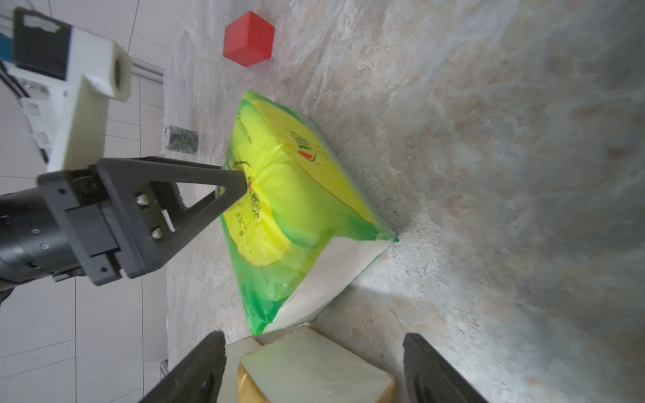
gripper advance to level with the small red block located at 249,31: 8.6 in
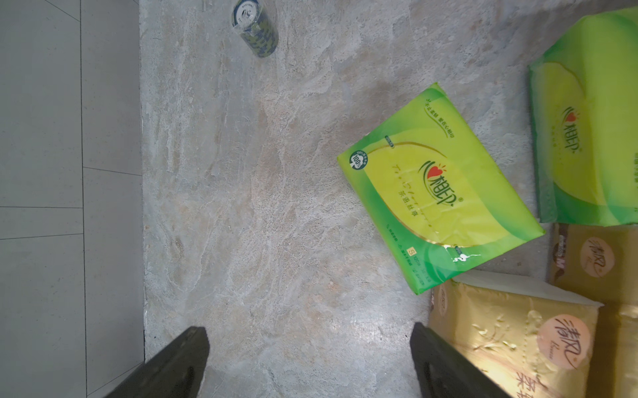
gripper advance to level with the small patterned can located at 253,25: 9.5 in
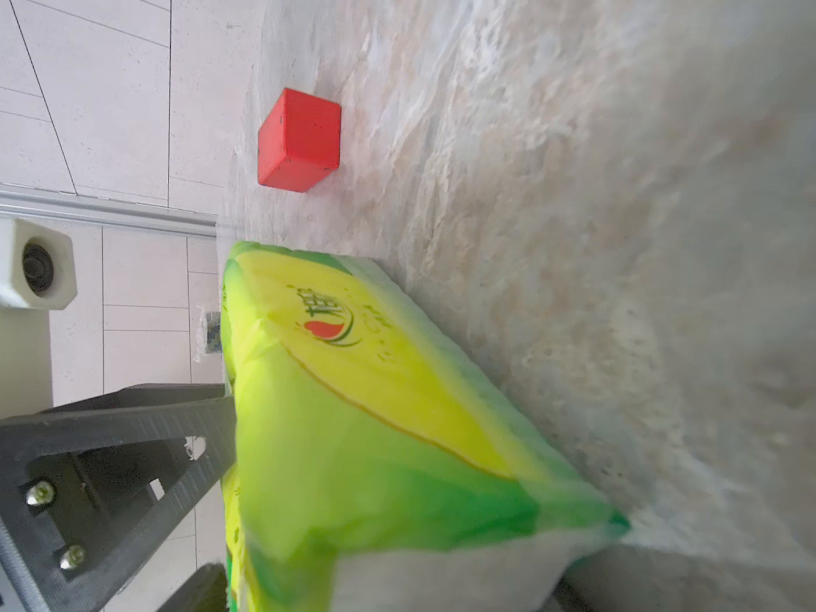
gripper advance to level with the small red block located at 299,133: 6.2 in
